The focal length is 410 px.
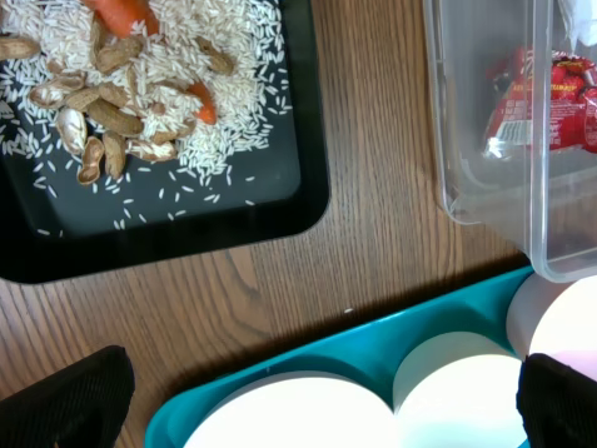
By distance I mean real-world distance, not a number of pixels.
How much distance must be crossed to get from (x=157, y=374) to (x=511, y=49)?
1.101 feet

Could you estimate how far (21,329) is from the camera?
0.27 metres

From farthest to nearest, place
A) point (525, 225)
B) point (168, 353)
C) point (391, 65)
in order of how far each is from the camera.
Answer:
point (168, 353)
point (391, 65)
point (525, 225)

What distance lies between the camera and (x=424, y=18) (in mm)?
252

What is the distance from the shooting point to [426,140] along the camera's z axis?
0.28 m

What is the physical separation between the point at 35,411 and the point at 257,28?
216 millimetres

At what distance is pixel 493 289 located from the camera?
32.6 cm

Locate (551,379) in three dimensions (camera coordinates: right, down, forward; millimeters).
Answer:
(52, 32, 79)

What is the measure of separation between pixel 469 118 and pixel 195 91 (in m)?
0.18

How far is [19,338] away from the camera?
0.903ft

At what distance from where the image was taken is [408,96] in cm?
26.7

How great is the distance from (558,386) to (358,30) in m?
0.23

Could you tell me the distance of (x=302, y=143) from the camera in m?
0.26

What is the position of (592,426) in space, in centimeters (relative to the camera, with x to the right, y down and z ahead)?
(5.1, 3.5, 6.6)

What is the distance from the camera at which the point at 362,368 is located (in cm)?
32.9

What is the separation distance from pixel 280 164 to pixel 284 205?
0.03 m

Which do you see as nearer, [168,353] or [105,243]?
[105,243]

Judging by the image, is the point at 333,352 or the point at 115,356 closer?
the point at 115,356

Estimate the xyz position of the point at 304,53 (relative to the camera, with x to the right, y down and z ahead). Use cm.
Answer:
(0.4, -9.5, 22.7)

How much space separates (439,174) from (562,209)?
12.3 centimetres

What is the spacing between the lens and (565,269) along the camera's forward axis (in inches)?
8.12

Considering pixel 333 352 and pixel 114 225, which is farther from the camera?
pixel 333 352

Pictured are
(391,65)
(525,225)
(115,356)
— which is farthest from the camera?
(391,65)
